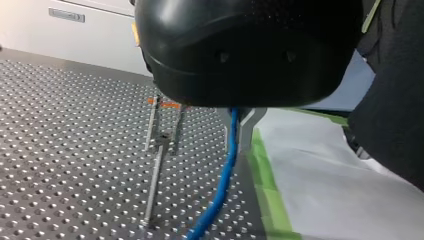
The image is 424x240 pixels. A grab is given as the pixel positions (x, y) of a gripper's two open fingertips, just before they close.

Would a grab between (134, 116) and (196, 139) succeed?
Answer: Yes

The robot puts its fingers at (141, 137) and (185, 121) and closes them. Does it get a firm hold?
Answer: Yes

